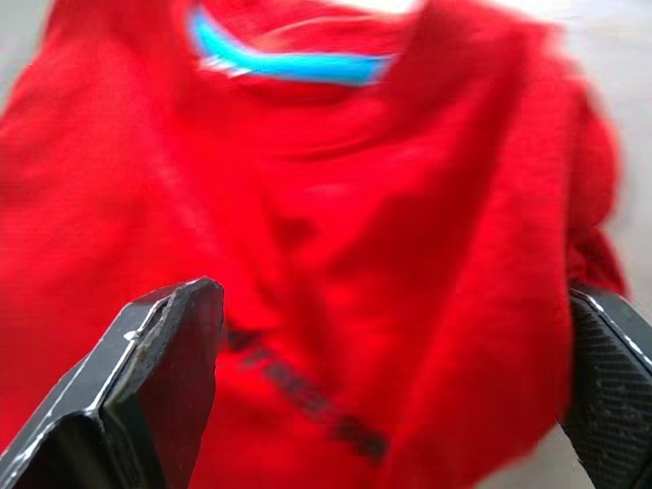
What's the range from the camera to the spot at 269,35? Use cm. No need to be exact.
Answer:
15 centimetres
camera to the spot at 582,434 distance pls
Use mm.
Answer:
73 millimetres
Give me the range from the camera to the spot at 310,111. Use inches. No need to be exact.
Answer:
6 inches
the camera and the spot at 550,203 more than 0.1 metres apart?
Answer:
no
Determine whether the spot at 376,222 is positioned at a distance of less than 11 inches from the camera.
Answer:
yes
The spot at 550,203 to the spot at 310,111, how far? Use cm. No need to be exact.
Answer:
9 centimetres
